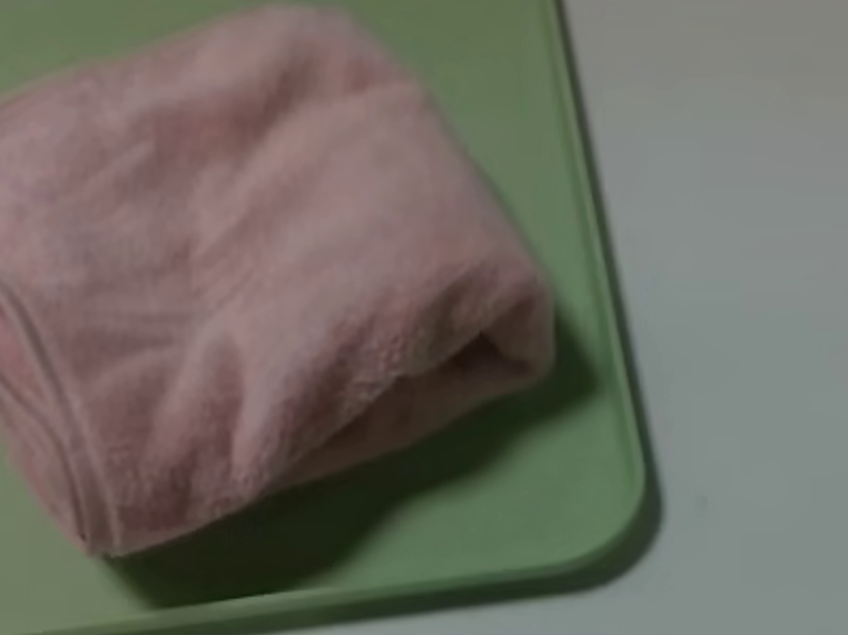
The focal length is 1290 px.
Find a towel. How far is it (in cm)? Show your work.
Pixel: (224, 267)
Edges: (133, 57), (303, 482)
Apparent size = √((303 - 133)² + (482 - 57)²) = 458 px
True size ≈ 15.5 cm
Distance = focal length × true size / apparent size = 1290 × 15.5 / 458 = 43.7 cm
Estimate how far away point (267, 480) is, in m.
0.380
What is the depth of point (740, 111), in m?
0.509
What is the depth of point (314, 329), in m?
0.378
